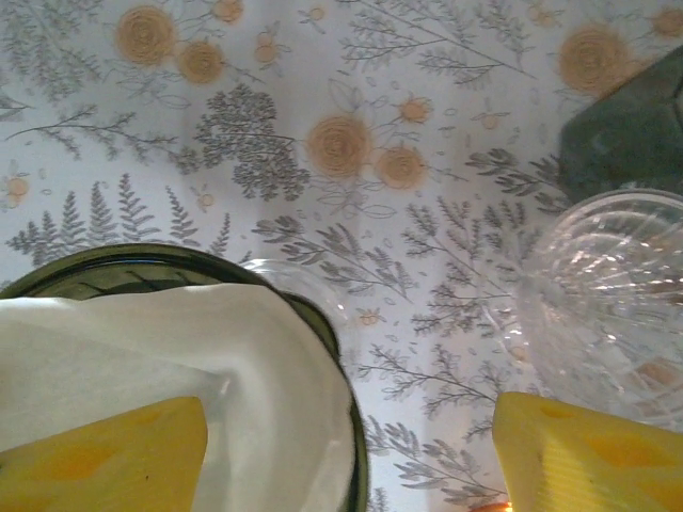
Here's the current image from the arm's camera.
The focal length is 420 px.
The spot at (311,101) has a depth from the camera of 268 mm.
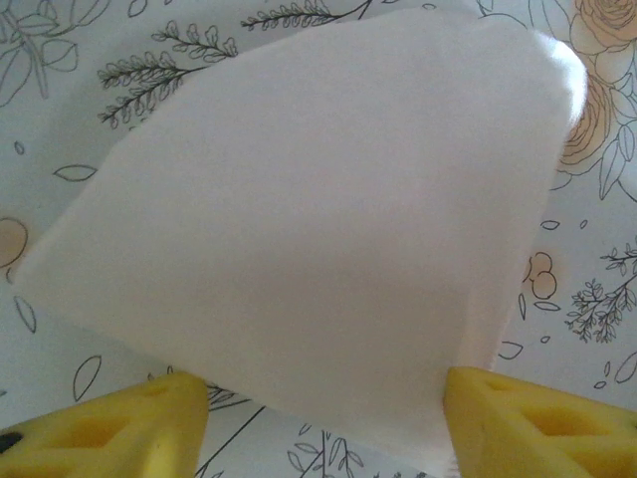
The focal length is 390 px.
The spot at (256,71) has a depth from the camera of 105 mm.
